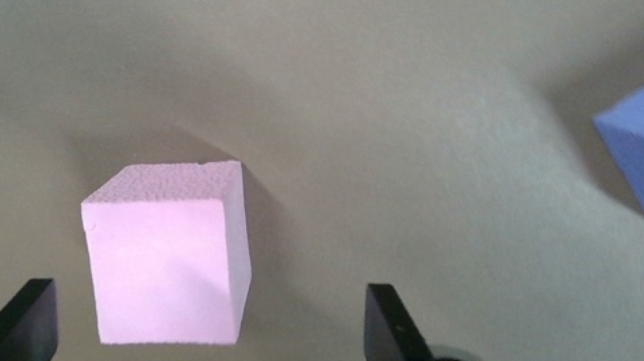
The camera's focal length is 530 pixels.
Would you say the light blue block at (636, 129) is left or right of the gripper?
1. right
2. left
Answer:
1.
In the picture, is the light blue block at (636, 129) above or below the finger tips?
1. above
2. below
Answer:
1.
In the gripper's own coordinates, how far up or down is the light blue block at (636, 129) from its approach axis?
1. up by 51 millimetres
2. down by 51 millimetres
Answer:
1.
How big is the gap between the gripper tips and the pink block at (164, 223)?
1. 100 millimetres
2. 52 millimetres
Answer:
2.
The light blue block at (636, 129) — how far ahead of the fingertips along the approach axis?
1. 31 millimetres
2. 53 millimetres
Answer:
2.
